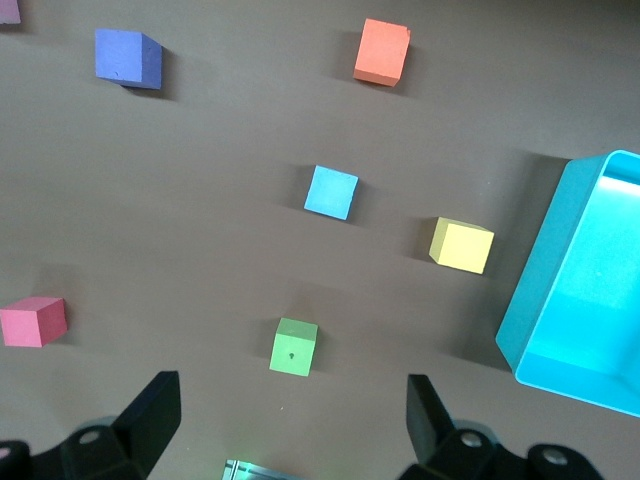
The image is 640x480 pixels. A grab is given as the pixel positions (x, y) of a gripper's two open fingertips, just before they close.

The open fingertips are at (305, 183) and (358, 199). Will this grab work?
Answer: Yes

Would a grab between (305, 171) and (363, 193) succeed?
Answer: Yes

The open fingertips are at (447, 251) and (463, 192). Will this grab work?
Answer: No

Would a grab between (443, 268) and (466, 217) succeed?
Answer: Yes

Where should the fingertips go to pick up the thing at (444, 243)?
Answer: [[450, 271], [466, 214]]

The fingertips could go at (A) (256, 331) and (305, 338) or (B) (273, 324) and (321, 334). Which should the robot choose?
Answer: B

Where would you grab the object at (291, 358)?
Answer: [[269, 340], [319, 350]]

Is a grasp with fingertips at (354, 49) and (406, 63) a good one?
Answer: Yes

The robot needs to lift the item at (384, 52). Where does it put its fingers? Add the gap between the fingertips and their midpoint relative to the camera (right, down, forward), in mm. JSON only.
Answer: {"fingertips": [[351, 49], [409, 62]], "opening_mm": 80, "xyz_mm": [78, -249, 516]}

